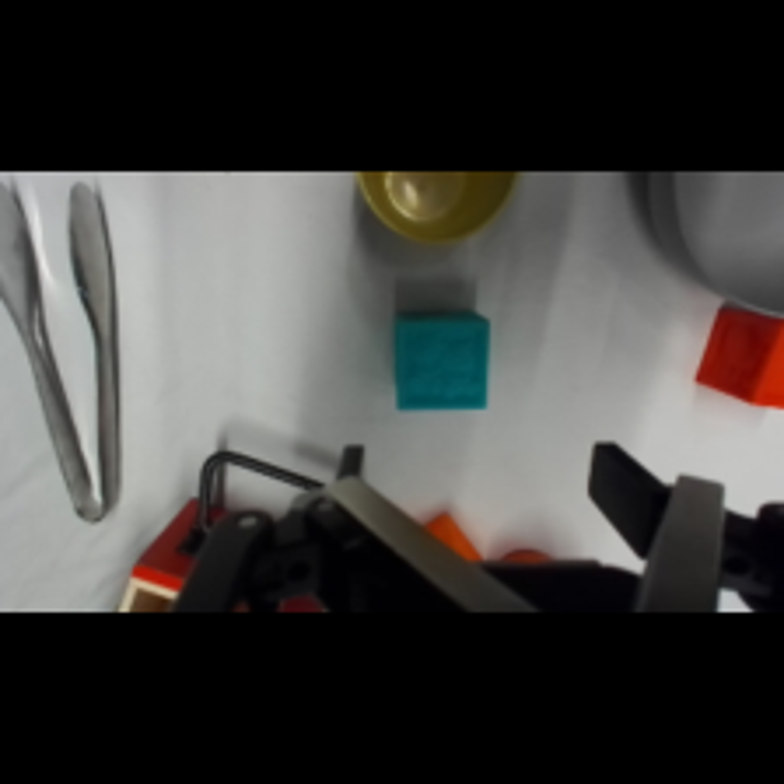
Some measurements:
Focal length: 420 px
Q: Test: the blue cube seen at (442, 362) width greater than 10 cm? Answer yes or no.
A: no
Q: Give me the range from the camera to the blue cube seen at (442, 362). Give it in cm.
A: 26
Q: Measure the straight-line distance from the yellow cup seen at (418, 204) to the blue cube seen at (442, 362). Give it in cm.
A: 11
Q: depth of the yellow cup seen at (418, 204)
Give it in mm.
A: 275
